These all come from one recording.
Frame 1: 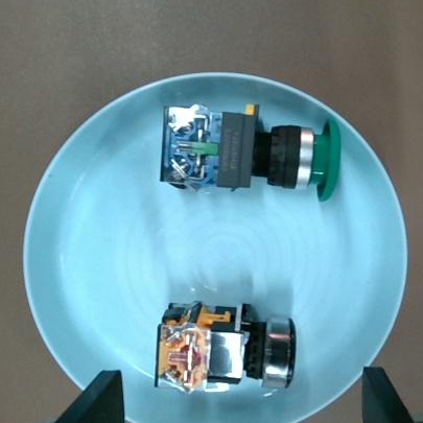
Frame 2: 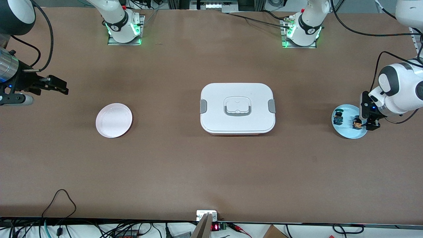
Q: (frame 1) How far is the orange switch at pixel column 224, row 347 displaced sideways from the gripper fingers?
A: Left by 1.2 centimeters
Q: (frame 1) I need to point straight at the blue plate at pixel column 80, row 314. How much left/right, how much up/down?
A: Left by 8.9 centimeters / up by 1.2 centimeters
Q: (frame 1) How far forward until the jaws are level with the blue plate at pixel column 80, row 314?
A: 4.5 centimeters
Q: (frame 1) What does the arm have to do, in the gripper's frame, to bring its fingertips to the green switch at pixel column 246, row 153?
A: Right by 0.0 centimeters / up by 9.2 centimeters / forward by 2.0 centimeters
